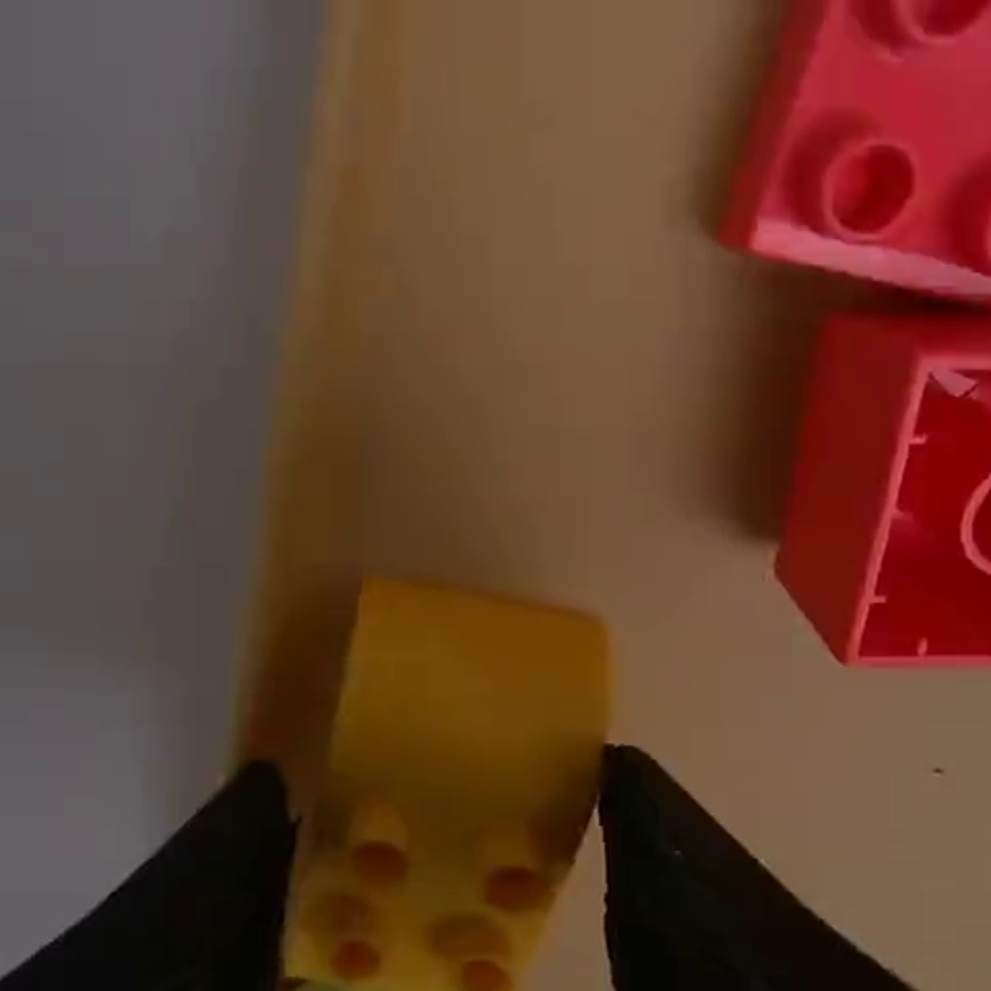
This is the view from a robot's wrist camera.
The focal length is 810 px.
[request] The red block @ [934, 541] left of the gripper?
[1] Yes
[2] No
[reply] 2
[request] Check whether the yellow curved block @ [442, 830] sits less than 20mm away from the jaw tips.
[1] Yes
[2] No
[reply] 1
[request] What's the depth to the red block @ [934, 541]?
[1] 82mm
[2] 53mm
[reply] 1
[request] What's the image-vertical offset of the red block @ [934, 541] from the gripper's line in the wrist camera?
[1] down: 33mm
[2] up: 33mm
[reply] 2
